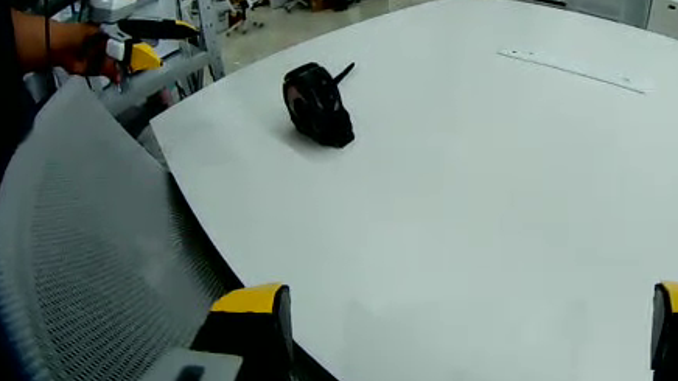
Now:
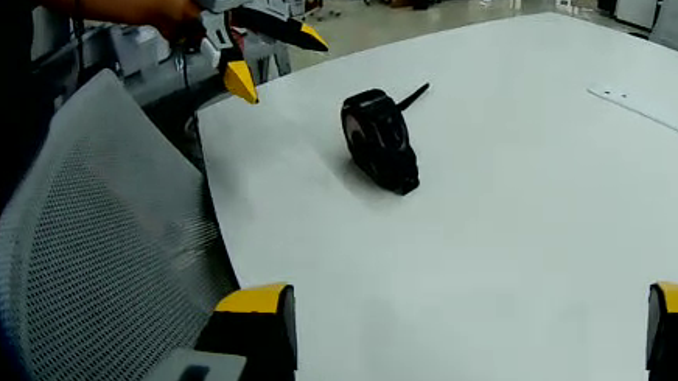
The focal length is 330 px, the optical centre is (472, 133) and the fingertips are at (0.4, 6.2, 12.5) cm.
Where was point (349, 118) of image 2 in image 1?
[290, 90]
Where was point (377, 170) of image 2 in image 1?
[317, 128]
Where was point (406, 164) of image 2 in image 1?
[342, 120]
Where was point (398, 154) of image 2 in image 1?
[334, 113]
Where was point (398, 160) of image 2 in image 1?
[335, 118]
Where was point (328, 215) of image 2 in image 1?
[277, 179]
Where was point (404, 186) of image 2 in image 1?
[342, 140]
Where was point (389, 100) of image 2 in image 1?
[323, 69]
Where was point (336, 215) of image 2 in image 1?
[284, 178]
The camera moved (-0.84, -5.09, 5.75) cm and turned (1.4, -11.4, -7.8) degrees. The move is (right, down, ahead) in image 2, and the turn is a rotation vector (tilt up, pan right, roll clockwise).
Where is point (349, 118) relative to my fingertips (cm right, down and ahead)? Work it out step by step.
Match in image 1: (290, 90)
Lens distortion: too large to triangulate
Depth: about 32.2 cm
Right of the camera: about -12.7 cm
Down from the camera: about -1.5 cm
Offset = (right, down, depth) - fingertips = (-12.7, -1.5, 32.2) - (0.4, 6.2, 12.5) = (-13.1, -7.7, 19.7) cm
Between the fingers? no
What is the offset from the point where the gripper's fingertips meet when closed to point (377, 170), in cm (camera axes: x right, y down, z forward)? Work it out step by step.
Match in image 1: (317, 128)
Lens distortion: too large to triangulate
Depth: about 31.7 cm
Right of the camera: about -9.5 cm
Down from the camera: about 3.6 cm
Offset = (right, down, depth) - fingertips = (-9.5, 3.6, 31.7) - (0.4, 6.2, 12.5) = (-9.9, -2.6, 19.2) cm
Between the fingers? no
